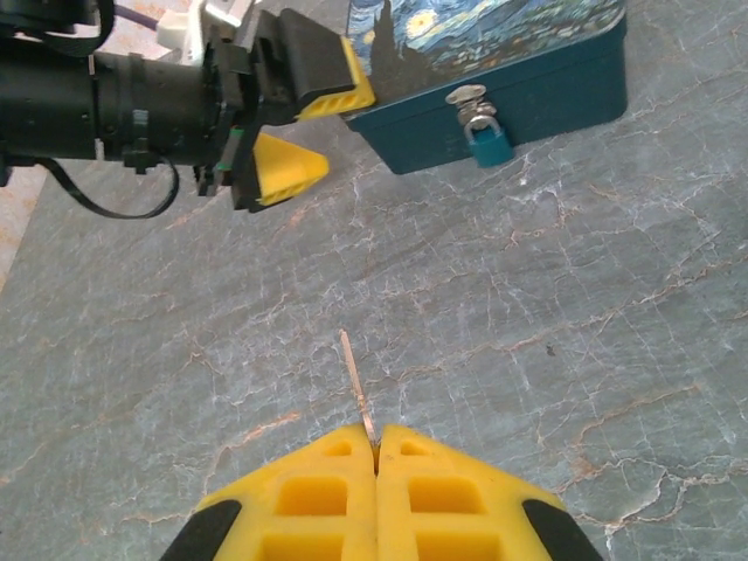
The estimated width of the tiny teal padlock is 2.4 centimetres.
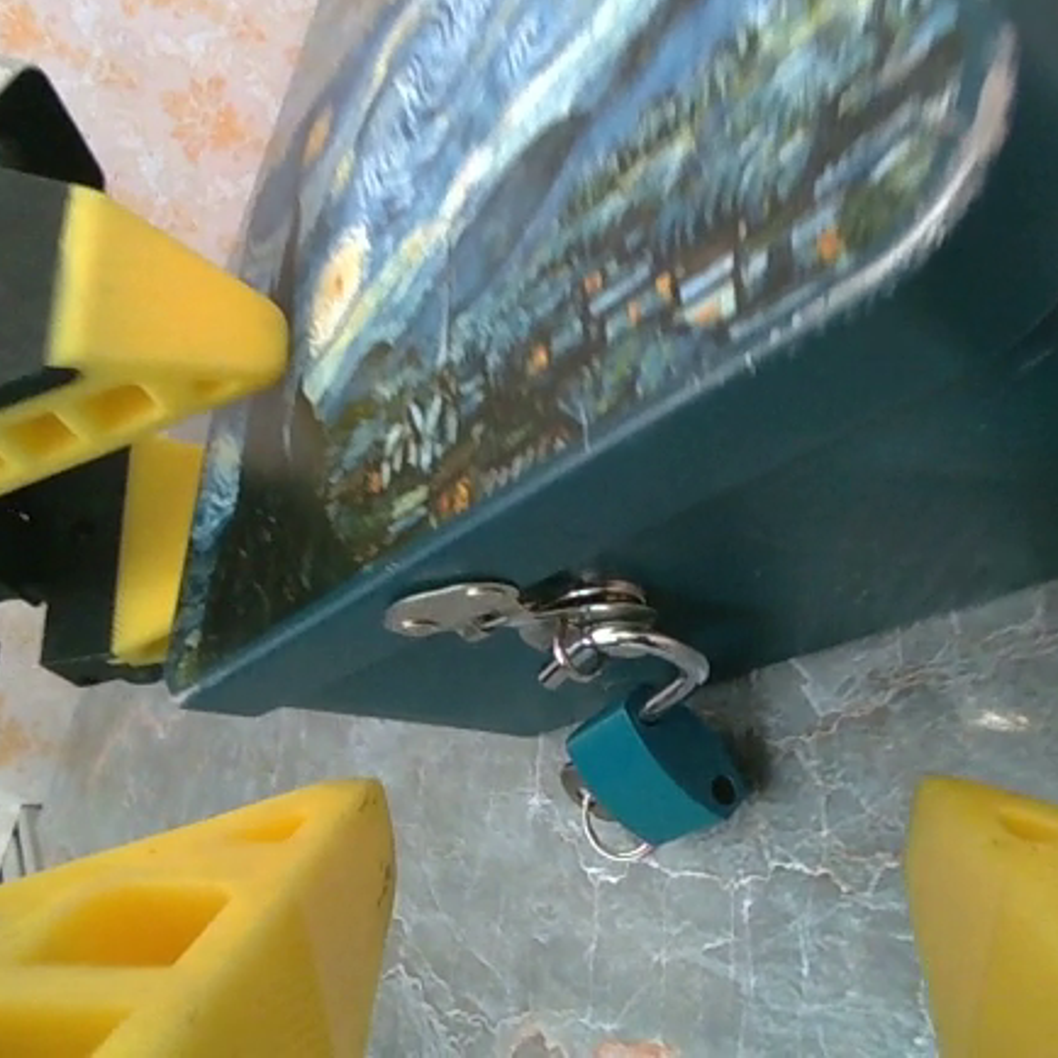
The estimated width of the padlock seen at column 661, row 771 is 2.2 centimetres.
